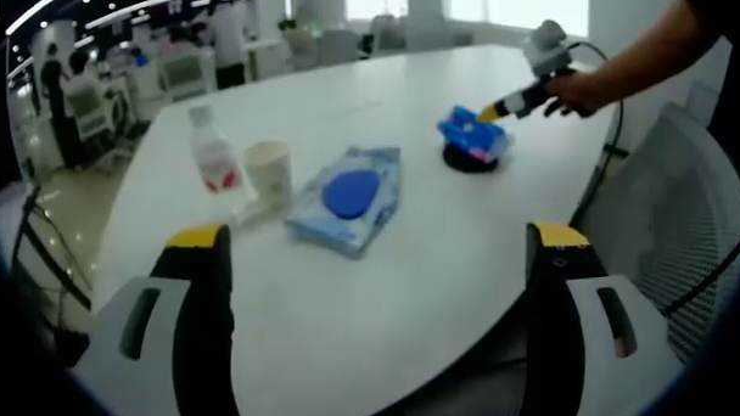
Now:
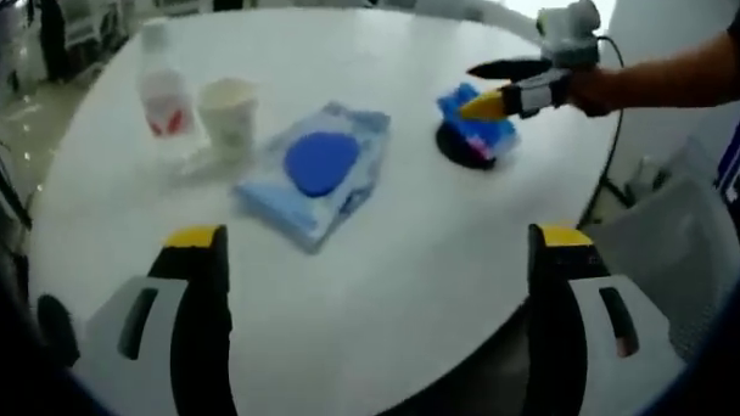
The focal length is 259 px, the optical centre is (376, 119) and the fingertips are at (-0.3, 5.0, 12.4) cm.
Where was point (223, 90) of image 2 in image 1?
[261, 151]
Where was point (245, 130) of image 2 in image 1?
[285, 179]
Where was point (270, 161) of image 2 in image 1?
[309, 199]
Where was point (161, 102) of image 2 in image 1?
[215, 164]
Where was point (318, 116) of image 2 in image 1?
[341, 159]
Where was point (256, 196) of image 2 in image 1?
[304, 225]
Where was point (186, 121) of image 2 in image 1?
[238, 177]
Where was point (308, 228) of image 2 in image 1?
[351, 240]
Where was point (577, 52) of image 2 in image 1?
[546, 63]
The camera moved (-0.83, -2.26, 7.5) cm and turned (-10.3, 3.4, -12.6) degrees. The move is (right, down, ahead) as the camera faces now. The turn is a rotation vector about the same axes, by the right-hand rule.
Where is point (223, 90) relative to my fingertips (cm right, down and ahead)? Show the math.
Same point in image 1: (261, 151)
Lens distortion: too large to triangulate
Depth by eye ~ 25.5 cm
Right of the camera ~ -17.3 cm
Down from the camera ~ -3.3 cm
Offset = (right, down, depth) - fingertips = (-17.3, -3.3, 25.5) - (-0.3, 5.0, 12.4) = (-17.0, -8.3, 13.1) cm
Between the fingers? no
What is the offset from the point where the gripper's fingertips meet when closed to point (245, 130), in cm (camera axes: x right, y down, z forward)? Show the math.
Same point in image 1: (285, 179)
Lens distortion: too large to triangulate
Depth by eye ~ 26.6 cm
Right of the camera ~ -14.8 cm
Down from the camera ~ 1.3 cm
Offset = (right, down, depth) - fingertips = (-14.8, 1.3, 26.6) - (-0.3, 5.0, 12.4) = (-14.5, -3.7, 14.2) cm
Between the fingers? no
